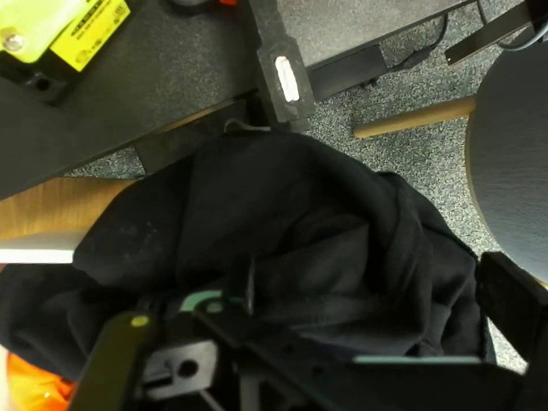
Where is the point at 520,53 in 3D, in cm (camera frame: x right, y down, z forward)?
(34.9, -21.5, 58.1)

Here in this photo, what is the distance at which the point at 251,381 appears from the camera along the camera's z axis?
0.306 feet

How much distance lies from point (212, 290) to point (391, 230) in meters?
0.084

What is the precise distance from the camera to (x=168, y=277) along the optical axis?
214mm

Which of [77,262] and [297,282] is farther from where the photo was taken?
[77,262]

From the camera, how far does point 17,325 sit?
27.4 cm

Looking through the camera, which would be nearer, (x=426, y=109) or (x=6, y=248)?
(x=6, y=248)

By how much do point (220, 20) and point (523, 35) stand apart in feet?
0.822

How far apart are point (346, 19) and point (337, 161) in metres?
0.083

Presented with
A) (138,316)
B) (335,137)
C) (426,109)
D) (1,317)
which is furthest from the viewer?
(335,137)

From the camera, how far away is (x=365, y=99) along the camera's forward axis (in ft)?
3.572

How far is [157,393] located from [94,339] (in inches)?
6.56

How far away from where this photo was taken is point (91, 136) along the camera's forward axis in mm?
211

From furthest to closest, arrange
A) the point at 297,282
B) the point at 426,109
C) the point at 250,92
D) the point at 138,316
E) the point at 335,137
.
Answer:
the point at 335,137
the point at 426,109
the point at 250,92
the point at 297,282
the point at 138,316

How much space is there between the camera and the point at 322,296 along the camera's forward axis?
17.4 centimetres

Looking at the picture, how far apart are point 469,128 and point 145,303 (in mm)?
620

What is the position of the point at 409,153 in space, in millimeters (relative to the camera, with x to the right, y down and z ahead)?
(361, -139, 1106)

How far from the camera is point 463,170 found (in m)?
1.119

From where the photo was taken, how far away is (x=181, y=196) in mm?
217

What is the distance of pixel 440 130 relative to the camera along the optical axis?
1.106 m

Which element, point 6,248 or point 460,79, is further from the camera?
point 460,79

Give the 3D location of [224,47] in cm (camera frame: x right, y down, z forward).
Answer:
(-2.4, -7.9, 21.0)

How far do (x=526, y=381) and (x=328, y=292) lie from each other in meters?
0.101
